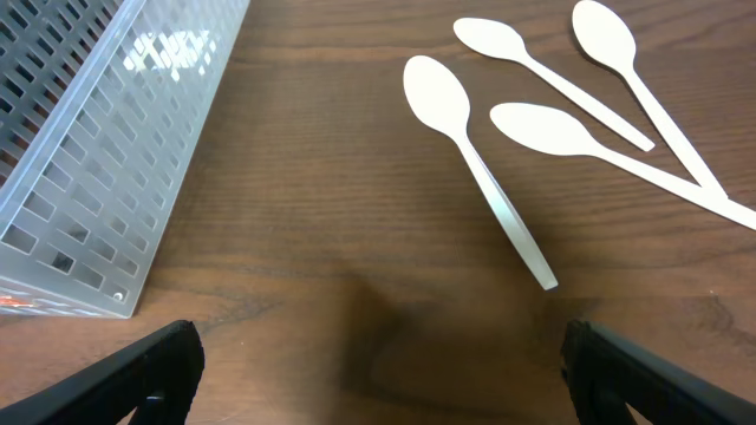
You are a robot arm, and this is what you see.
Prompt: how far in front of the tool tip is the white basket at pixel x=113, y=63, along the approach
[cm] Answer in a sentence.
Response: The along-axis distance from the fingertips to the white basket works out to 11.6 cm.

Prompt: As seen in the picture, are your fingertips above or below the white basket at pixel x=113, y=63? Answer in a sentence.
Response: The fingertips appear below the white basket at pixel x=113, y=63 in the picture.

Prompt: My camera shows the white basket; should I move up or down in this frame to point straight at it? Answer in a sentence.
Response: To face the white basket head-on, the arm should shift in its camera frame up.

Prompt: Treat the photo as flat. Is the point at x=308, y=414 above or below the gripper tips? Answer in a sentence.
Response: In the photo, the point at x=308, y=414 is below the gripper tips.

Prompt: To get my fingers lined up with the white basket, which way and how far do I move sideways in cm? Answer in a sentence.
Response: The lateral shift required before the jaws line up with the white basket is 12.2 cm left.

